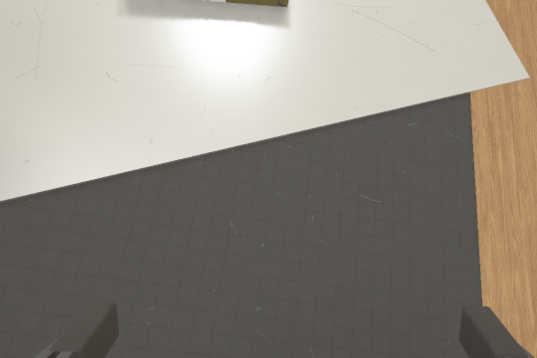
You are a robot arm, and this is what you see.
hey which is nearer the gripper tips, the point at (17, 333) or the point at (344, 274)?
point at (344, 274)

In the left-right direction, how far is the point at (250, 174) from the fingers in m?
0.026 to the left

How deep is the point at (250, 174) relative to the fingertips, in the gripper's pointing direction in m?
0.179

